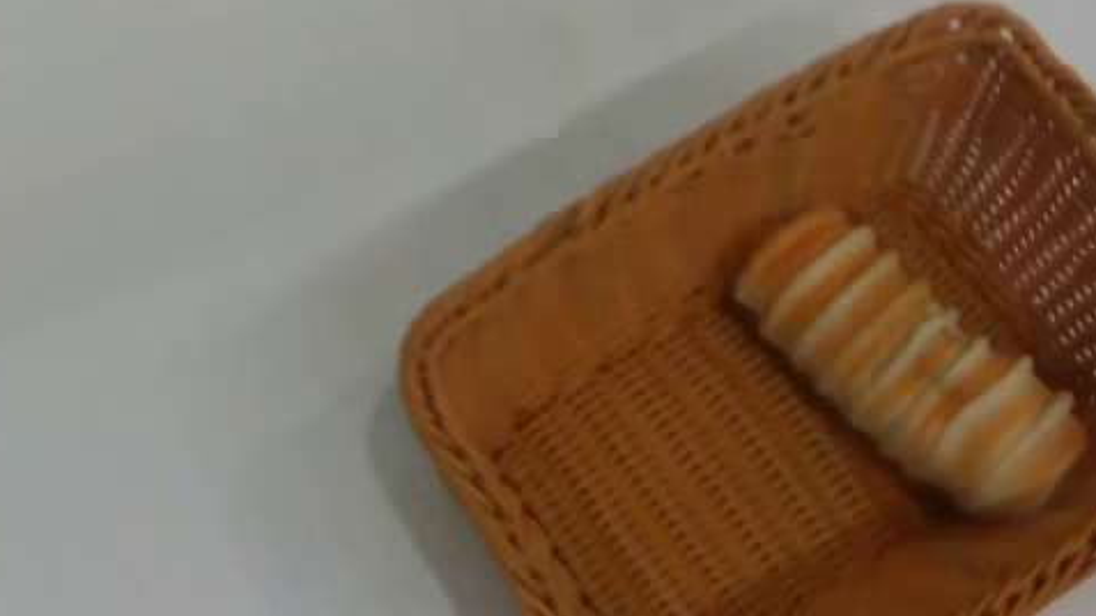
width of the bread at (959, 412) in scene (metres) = 0.058
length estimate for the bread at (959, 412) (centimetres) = 14.6
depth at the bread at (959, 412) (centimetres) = 54.8
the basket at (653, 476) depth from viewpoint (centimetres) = 58.2
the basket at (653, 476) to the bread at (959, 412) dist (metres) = 0.120
